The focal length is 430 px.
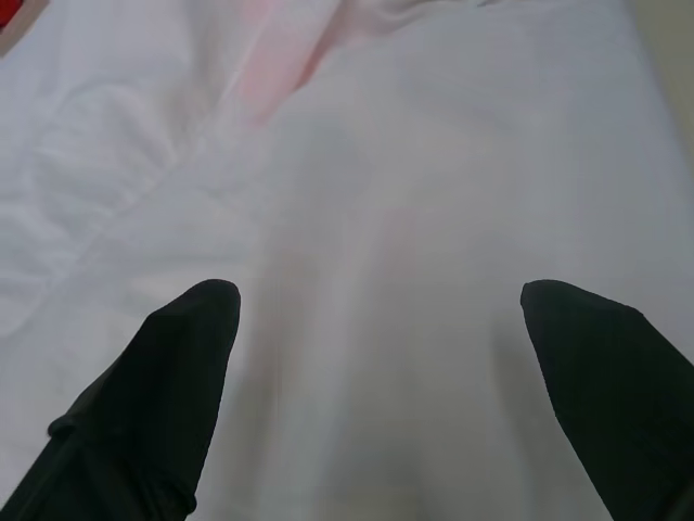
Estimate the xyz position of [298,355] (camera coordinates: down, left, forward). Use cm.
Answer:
(2.8, 1.4, 12.8)

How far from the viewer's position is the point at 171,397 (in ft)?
0.218

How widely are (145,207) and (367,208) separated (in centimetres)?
9.5

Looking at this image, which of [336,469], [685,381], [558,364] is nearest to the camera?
[685,381]

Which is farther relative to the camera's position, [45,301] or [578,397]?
[45,301]

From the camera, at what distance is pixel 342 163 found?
0.552 feet

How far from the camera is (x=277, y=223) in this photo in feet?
0.513

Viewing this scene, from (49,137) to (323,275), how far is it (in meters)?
0.172

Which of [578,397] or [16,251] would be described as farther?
[16,251]

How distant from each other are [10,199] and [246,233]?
0.439 feet

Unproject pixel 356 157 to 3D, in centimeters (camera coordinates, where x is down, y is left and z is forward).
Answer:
(-4.1, -0.4, 16.8)

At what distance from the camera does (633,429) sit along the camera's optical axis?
0.065 metres

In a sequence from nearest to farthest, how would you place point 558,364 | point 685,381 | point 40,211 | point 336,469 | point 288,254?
point 685,381 < point 558,364 < point 336,469 < point 288,254 < point 40,211

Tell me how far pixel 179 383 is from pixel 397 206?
104mm

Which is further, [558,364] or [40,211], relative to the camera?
[40,211]

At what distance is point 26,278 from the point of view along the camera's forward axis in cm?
17.1

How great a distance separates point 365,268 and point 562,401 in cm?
7.3

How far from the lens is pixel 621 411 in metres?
0.068

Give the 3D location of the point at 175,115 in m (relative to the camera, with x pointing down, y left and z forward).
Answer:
(-0.069, 0.081, 0.200)

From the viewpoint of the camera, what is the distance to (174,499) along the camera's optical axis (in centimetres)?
6.5

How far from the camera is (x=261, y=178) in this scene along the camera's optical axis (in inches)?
6.72

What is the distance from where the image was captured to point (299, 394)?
0.121 metres

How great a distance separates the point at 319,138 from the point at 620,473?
0.148 m
